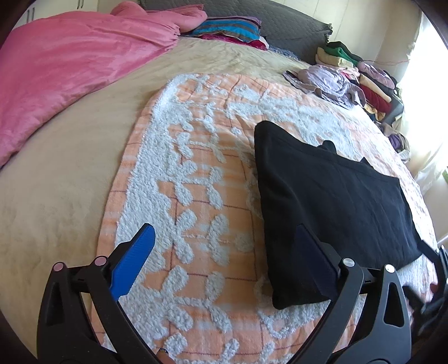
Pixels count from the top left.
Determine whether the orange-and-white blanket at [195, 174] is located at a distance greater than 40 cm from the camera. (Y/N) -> N.
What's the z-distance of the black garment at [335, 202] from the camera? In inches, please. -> About 7.1 in.
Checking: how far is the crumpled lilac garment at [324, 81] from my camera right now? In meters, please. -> About 0.584 m.
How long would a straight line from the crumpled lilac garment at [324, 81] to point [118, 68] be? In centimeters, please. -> About 79.8 cm.
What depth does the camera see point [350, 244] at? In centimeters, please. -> About 14.3 cm.
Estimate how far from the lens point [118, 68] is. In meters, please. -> About 0.351 m.
